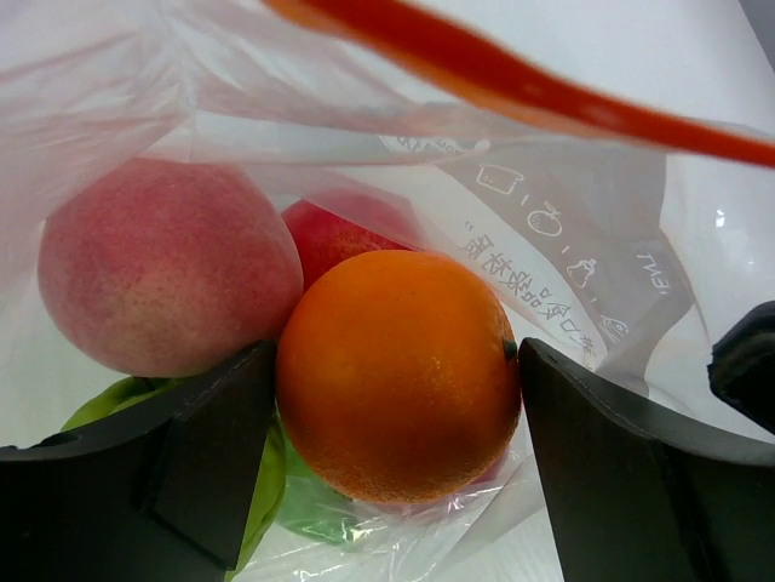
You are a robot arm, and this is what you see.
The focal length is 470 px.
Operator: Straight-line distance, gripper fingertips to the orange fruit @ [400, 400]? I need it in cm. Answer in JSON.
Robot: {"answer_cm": 3.4}
